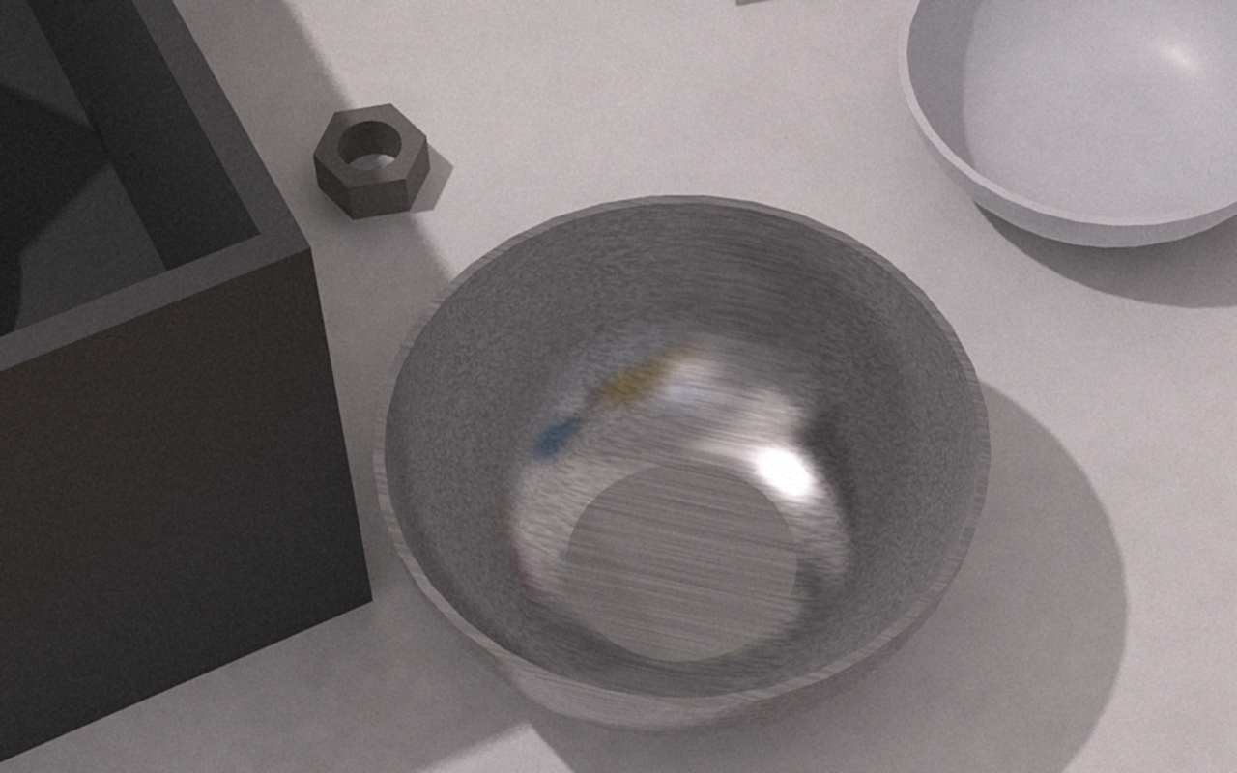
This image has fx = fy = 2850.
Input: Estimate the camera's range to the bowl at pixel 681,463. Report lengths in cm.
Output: 86.0
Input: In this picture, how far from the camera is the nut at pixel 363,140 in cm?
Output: 93.0
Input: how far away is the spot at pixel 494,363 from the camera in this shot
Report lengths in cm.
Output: 84.2
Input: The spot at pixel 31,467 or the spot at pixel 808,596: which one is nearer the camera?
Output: spot at pixel 31,467
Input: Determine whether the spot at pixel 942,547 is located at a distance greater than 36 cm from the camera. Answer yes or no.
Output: yes
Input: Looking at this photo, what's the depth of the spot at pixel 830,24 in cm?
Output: 96.6
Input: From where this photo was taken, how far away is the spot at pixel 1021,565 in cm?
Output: 84.2
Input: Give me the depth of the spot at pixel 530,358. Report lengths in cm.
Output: 84.9
